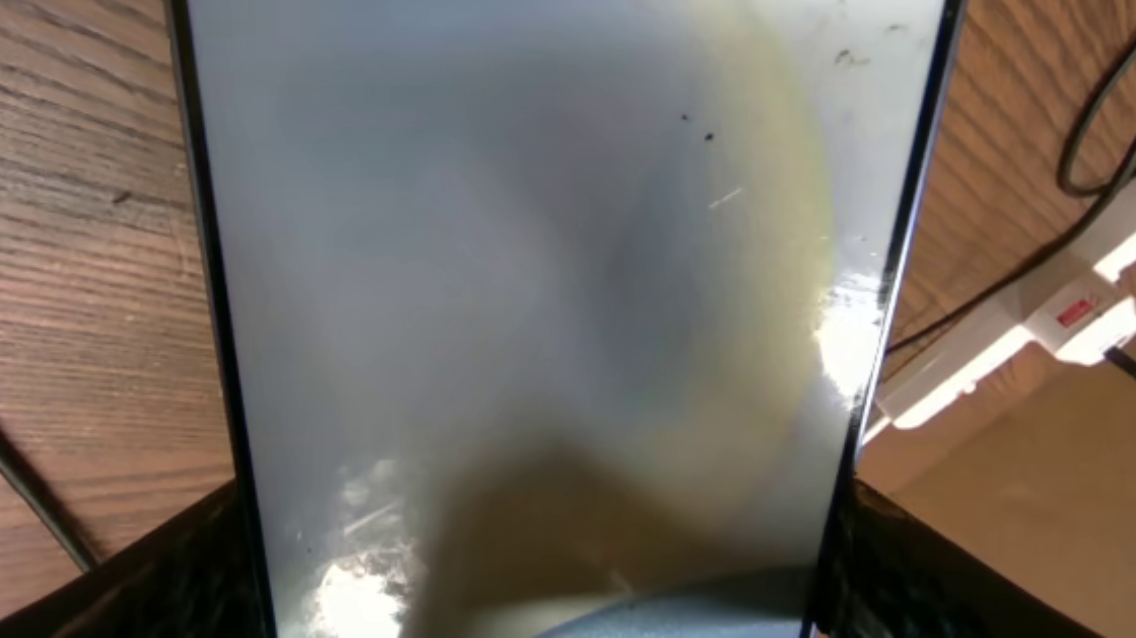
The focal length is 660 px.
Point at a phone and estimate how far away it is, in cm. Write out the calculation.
Position in the image: (561, 122)
Edges: (207, 272), (900, 272)
Apparent size = 900 - 207 = 693 px
Real size ~ 7.2 cm
Distance from the camera = focal length * real size / apparent size = 660 * 7.2 / 693 = 6.9 cm
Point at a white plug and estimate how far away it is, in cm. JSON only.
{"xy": [1066, 310], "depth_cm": 37.4}
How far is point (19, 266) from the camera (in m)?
0.13
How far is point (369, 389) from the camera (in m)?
0.07
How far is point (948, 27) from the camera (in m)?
0.06
